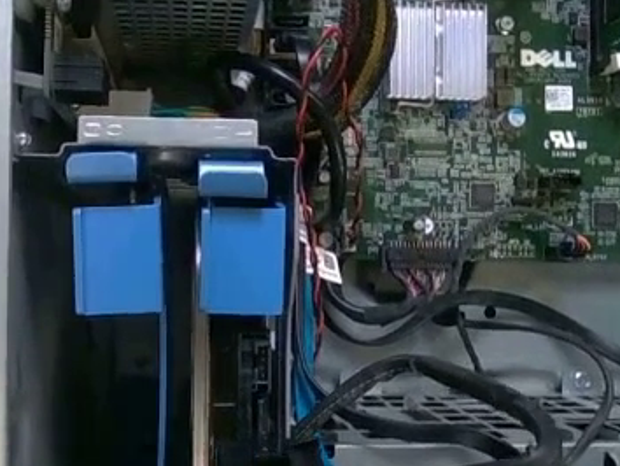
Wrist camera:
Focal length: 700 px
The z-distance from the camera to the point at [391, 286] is 12.6 in.
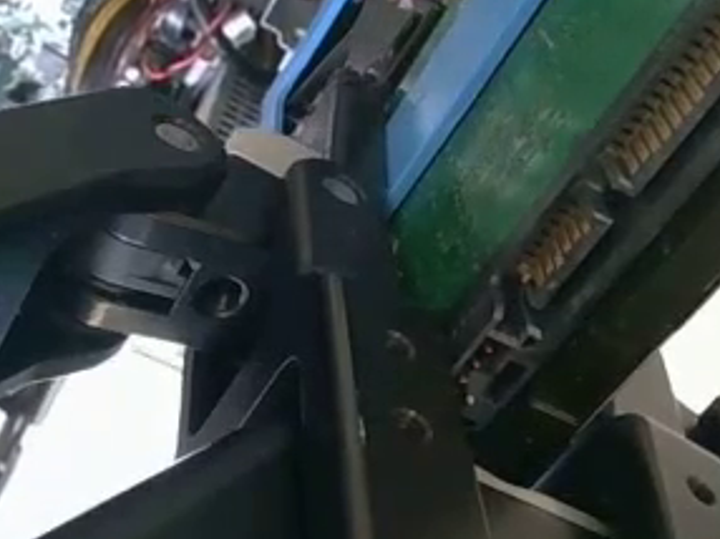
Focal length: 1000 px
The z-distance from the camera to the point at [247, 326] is 4.3 in.
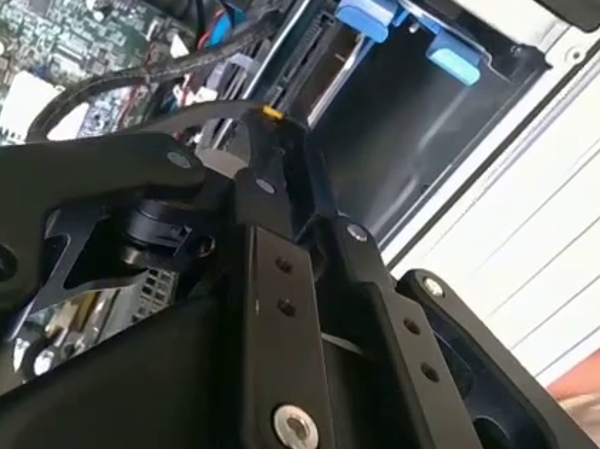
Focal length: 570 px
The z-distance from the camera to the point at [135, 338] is 3.0 in.
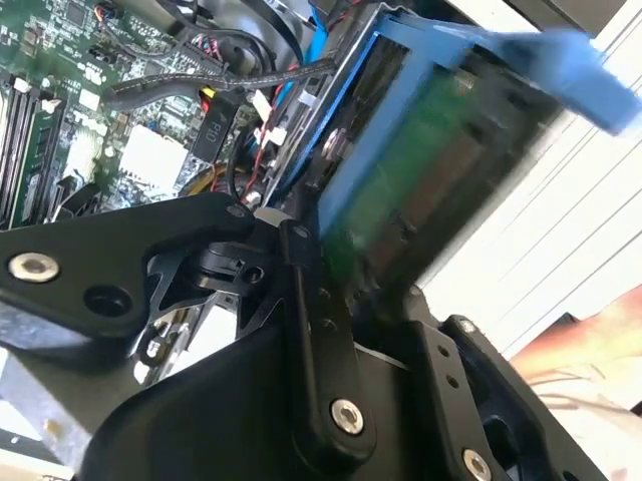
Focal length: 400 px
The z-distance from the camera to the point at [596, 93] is 2.9 in.
